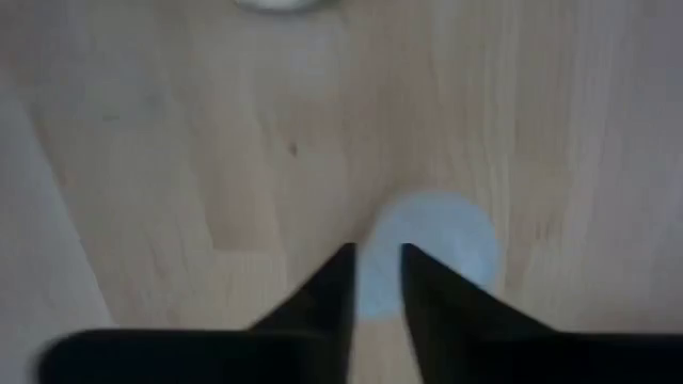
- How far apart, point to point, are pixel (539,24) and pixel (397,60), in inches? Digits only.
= 2.6
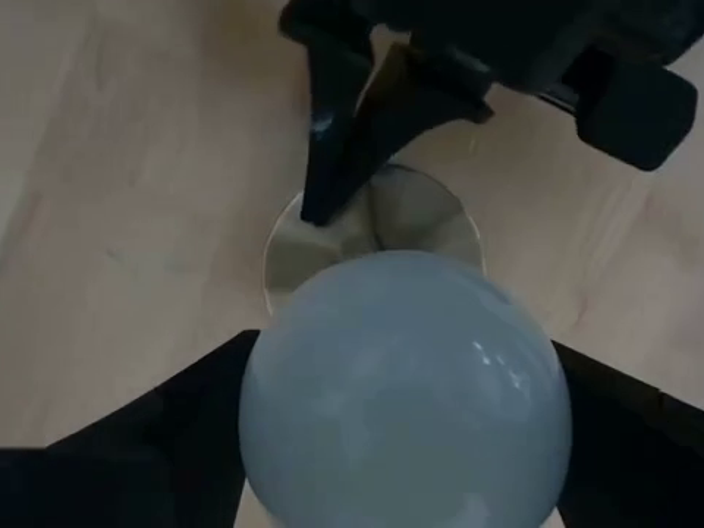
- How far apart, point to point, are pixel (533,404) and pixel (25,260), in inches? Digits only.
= 8.5
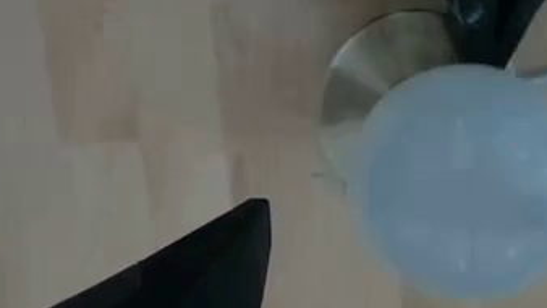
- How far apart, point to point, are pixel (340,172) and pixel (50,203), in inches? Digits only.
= 6.0
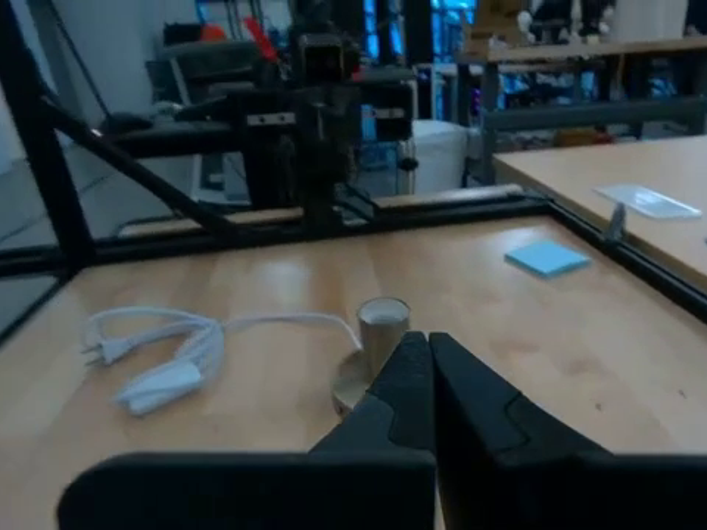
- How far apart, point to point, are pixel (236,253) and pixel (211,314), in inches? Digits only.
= 7.0
